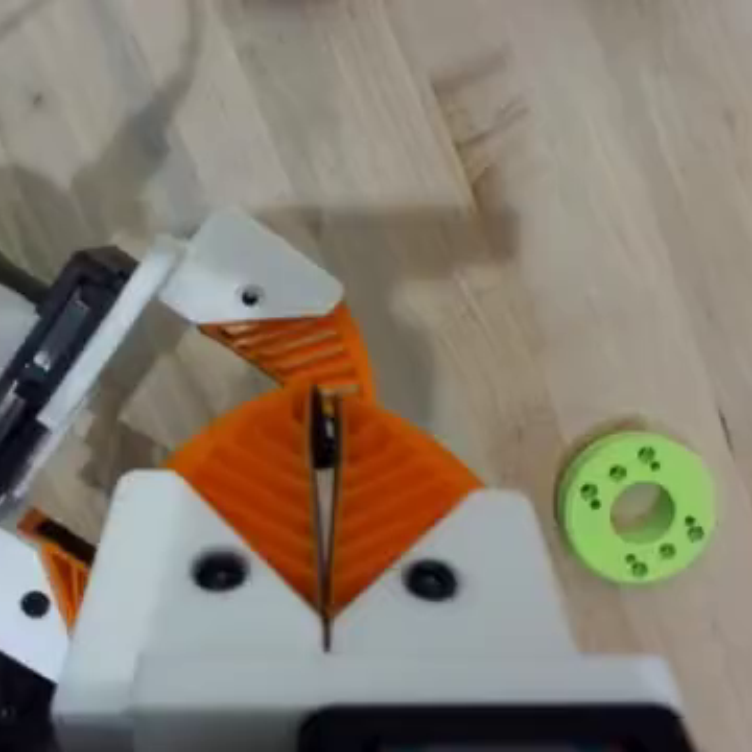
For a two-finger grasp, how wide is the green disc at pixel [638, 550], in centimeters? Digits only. 8.9
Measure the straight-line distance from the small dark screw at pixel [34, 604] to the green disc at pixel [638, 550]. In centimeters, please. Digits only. 33.4
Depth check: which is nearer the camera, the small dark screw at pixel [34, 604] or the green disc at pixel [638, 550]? small dark screw
